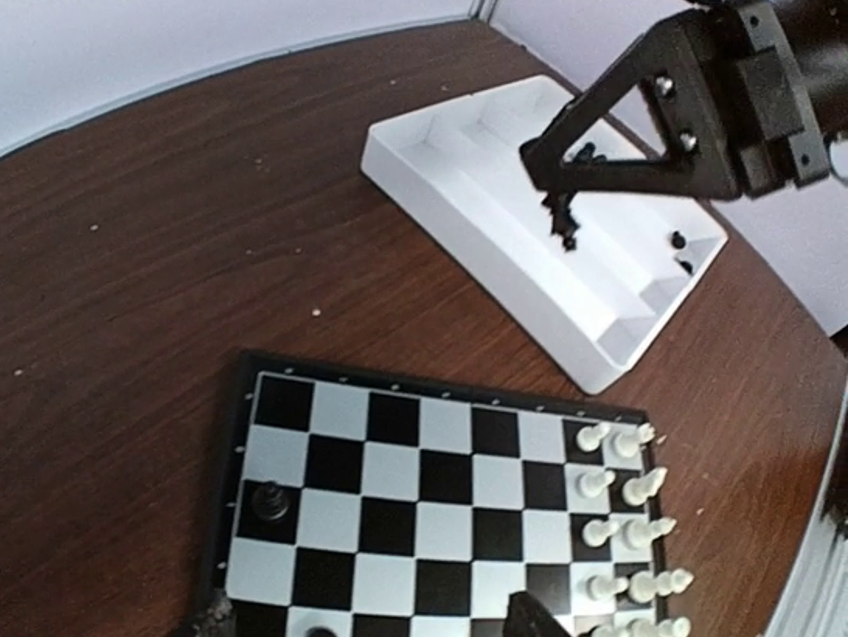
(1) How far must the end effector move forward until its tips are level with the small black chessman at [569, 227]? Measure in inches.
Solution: 5.0
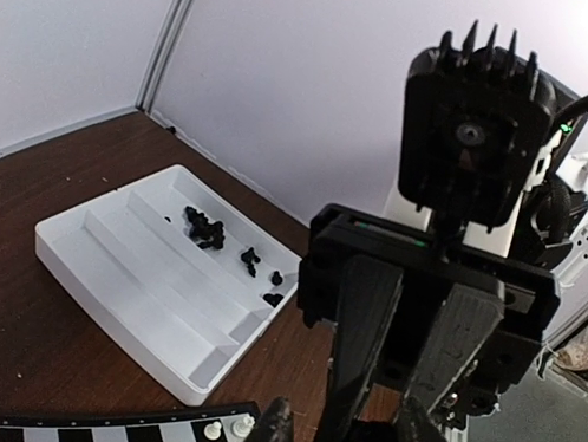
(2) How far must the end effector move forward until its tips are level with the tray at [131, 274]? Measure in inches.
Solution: 11.6
